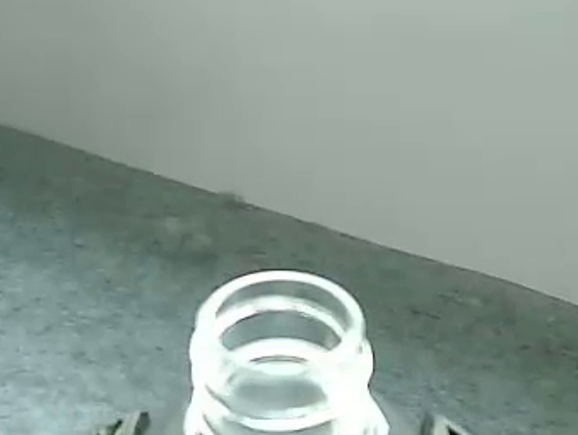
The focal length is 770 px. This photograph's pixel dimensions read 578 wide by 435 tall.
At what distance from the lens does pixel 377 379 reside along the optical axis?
1.204 ft

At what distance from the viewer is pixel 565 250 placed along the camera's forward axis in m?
0.455

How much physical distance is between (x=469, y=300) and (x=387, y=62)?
0.145m

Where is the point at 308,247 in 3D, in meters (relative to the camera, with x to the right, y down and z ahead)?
(0.012, 0.019, 0.481)

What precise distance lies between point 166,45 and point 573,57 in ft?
0.826

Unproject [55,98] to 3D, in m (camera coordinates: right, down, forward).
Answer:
(-0.175, -0.089, 0.577)

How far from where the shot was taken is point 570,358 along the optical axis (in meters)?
0.406

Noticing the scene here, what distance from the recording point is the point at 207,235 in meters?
0.477

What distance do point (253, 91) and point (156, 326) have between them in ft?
0.622

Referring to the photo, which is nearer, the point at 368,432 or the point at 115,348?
the point at 368,432

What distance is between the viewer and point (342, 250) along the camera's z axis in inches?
19.07

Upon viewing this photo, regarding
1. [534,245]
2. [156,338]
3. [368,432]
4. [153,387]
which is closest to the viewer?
[368,432]

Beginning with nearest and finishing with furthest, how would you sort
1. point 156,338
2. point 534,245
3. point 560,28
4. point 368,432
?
point 368,432
point 156,338
point 560,28
point 534,245

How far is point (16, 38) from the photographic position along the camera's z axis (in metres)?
0.574

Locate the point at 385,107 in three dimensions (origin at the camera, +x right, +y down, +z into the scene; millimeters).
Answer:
(57, -65, 472)

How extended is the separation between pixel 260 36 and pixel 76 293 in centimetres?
20.2

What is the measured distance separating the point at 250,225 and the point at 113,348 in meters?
0.165

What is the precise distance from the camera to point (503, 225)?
465mm

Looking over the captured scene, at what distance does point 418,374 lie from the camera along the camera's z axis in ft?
1.234

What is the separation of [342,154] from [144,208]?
132 millimetres

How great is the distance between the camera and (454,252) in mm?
482

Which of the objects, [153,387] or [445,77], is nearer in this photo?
[153,387]

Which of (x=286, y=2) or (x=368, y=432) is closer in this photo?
(x=368, y=432)
